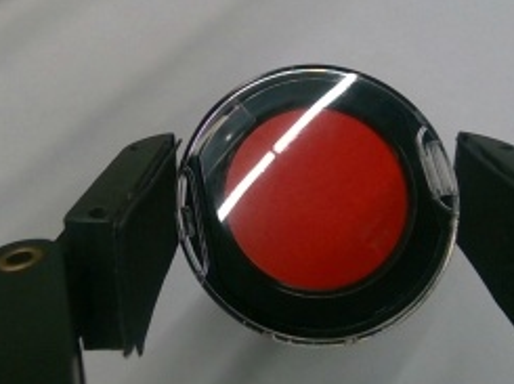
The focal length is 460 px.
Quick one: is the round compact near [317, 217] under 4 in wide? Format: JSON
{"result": true}
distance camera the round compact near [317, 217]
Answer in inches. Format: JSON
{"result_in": 3.3}
